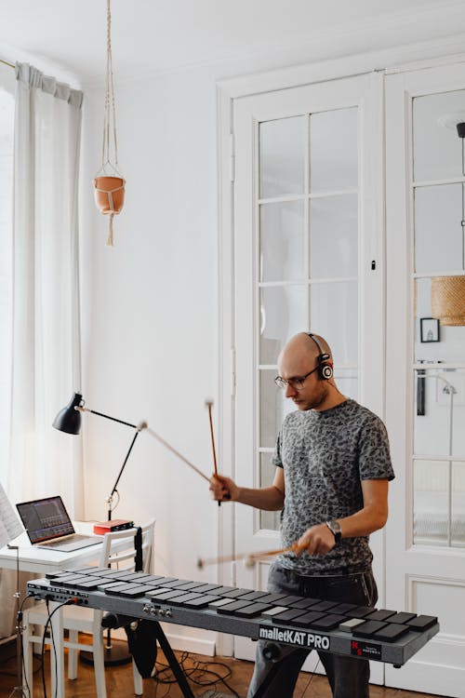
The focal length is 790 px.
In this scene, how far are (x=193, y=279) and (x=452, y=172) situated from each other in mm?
1360

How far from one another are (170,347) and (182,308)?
0.21m

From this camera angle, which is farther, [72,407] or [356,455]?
[72,407]

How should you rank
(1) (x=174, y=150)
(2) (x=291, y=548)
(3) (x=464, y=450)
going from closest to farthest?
1. (2) (x=291, y=548)
2. (3) (x=464, y=450)
3. (1) (x=174, y=150)

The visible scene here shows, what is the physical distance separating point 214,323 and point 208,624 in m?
1.91

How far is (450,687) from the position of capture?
347 cm

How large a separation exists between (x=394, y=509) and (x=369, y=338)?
781 millimetres

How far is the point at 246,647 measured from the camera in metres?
3.89

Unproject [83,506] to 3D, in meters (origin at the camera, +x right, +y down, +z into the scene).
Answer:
(-0.81, 0.85, 4.29)

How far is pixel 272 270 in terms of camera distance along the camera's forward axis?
12.8ft

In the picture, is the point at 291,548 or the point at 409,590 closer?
the point at 291,548

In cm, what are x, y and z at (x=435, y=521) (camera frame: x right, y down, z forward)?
(90, 77, 352)

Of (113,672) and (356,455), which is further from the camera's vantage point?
(113,672)

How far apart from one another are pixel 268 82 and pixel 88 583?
249 cm

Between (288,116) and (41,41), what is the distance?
126 cm

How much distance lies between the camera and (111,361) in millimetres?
4281

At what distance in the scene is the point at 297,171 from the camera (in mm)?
3834

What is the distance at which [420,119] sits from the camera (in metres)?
3.56

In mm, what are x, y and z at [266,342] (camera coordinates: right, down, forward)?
(168, -30, 3916)

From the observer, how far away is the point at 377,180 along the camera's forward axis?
3.63m

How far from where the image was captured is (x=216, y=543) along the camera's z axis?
3971 mm

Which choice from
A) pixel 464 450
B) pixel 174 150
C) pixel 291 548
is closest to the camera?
pixel 291 548

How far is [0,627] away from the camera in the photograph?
379 centimetres
